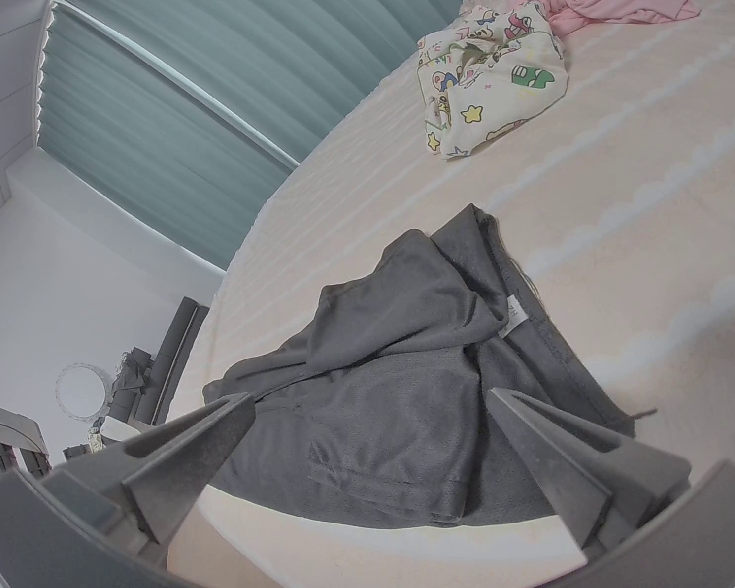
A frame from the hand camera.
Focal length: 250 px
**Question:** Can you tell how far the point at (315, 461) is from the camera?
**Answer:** 18.2 cm

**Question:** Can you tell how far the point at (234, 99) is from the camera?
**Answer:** 120.8 cm

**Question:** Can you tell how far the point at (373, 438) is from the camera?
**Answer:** 16.6 cm

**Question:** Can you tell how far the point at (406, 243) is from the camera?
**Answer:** 23.0 cm

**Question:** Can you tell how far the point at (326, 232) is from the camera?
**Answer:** 44.1 cm

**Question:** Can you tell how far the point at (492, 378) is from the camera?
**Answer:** 13.8 cm

